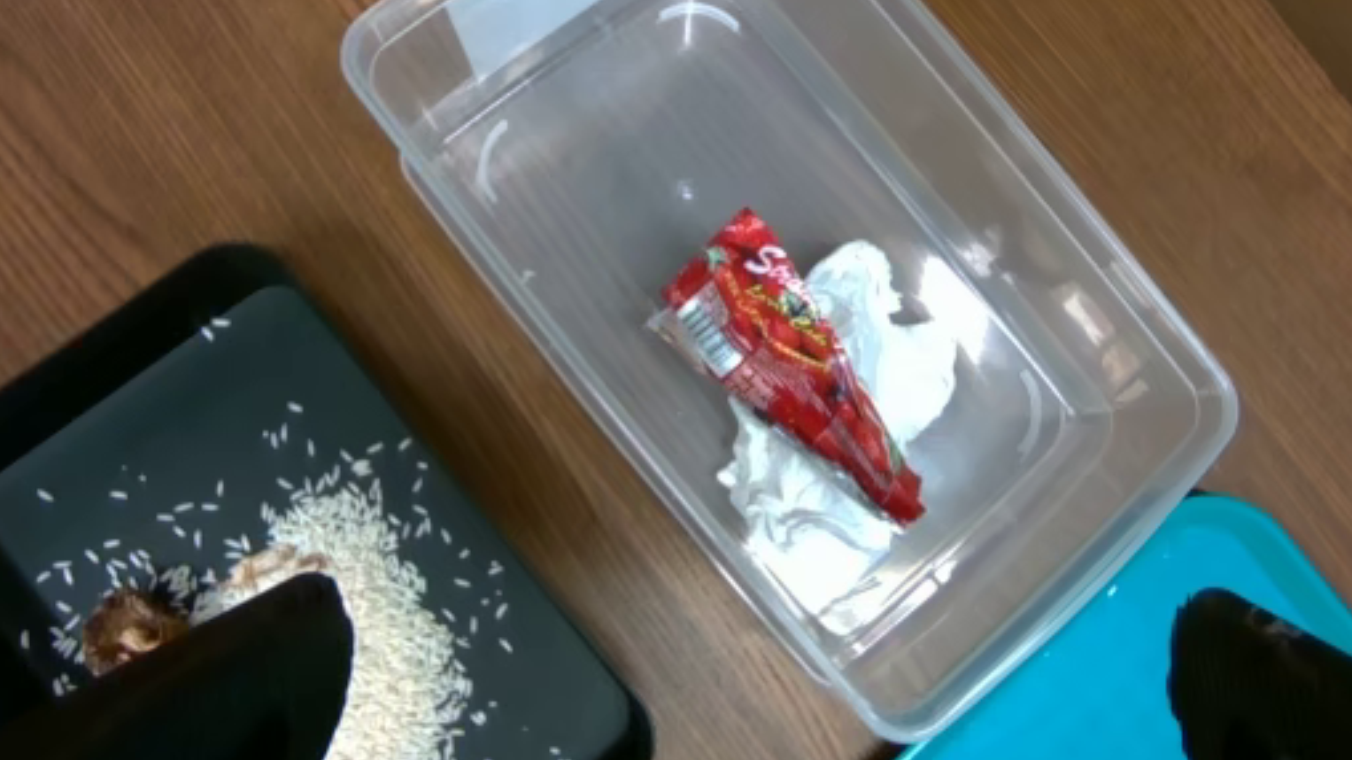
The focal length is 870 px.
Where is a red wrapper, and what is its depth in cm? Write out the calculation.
Pixel: (742, 320)
Endpoints: (693, 258), (901, 455)
Apparent span = √((901 - 693)² + (455 - 258)²) = 286 px
Real span ≈ 11.3 cm
Distance from the camera = focal length · real span / apparent span = 870 · 11.3 / 286 = 34.4 cm
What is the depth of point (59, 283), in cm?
36.4
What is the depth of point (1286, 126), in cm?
47.0
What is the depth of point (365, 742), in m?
0.349
